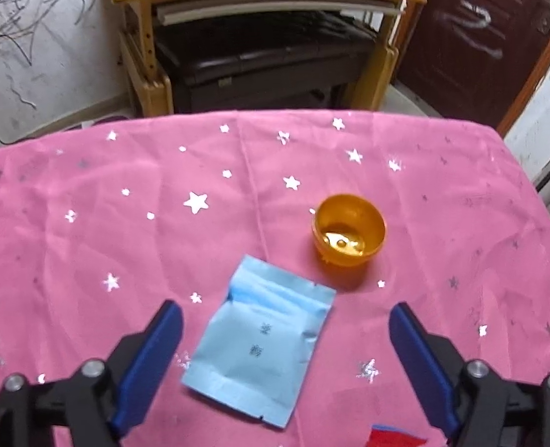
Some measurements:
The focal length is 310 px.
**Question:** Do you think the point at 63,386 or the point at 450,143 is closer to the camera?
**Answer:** The point at 63,386.

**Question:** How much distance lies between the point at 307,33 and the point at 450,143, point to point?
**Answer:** 0.999 meters.

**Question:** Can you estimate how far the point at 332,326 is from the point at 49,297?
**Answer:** 0.159 meters.

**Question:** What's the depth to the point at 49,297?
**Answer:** 0.136 meters.

